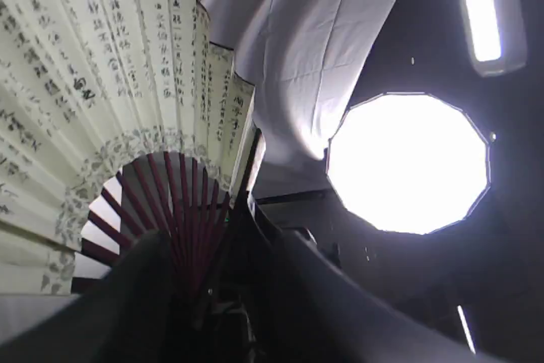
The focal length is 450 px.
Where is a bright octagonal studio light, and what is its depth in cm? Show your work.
Position in the image: (408, 170)
Opposite edges: (408, 94), (408, 232)
Span in pixels = 232 - 94 = 138 px
Actual span ≈ 81.6 cm
Distance = focal length · actual span / span in pixels = 450 · 81.6 / 138 = 266.1 cm
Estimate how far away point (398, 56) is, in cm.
378.3
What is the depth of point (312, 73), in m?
2.099
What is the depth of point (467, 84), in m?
3.617
